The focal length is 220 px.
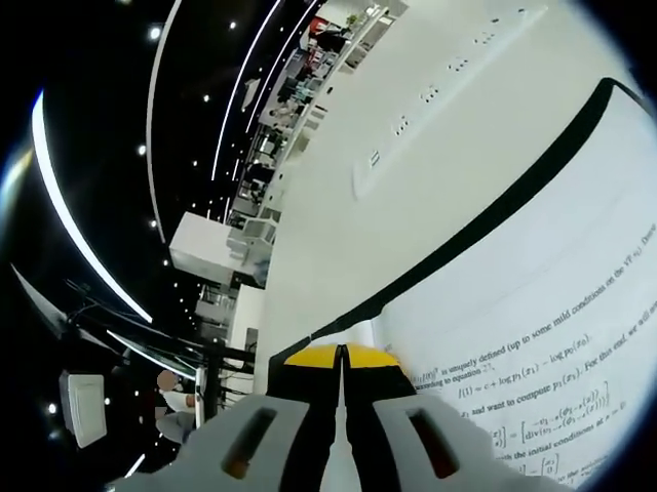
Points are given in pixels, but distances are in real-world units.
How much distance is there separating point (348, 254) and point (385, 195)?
0.199 feet

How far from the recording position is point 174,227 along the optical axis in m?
3.677

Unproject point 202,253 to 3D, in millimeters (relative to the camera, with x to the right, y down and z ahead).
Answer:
(-2660, 56, 3697)

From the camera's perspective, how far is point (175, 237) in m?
3.623

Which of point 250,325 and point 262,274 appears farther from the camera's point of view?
point 262,274

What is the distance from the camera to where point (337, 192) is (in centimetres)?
27.1

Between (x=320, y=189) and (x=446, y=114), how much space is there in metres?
0.257

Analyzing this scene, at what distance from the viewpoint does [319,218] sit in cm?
30.3

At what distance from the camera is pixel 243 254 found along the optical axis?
3.729m

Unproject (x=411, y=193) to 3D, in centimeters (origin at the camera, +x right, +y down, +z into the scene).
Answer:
(4.9, -3.8, 13.5)

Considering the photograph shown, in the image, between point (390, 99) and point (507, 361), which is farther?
point (390, 99)

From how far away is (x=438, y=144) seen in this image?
0.119 m

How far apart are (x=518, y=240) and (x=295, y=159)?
258.8cm

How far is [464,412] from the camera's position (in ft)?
0.156

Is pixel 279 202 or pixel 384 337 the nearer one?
pixel 384 337

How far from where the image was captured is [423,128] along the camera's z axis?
0.138 meters

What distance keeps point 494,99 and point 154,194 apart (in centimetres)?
406.6

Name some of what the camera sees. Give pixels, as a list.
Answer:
- printed page (534,328)
